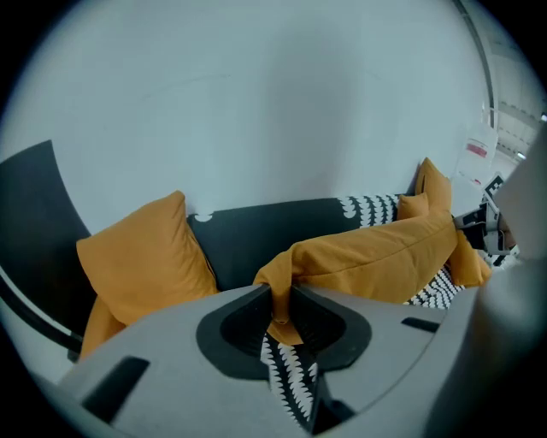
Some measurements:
- How far does the spot at [177, 134] lie from the point of view of this shot?
(A) 0.196 metres (B) 0.089 metres (C) 0.431 metres (D) 0.947 metres
- A
- How far does the spot at [219, 168] lie from the point of view of this shot?
(A) 0.127 metres (B) 0.259 metres
- B
- How far does the spot at [171, 133] lie from the point of view of this shot?
(A) 0.091 metres (B) 0.191 metres
- B
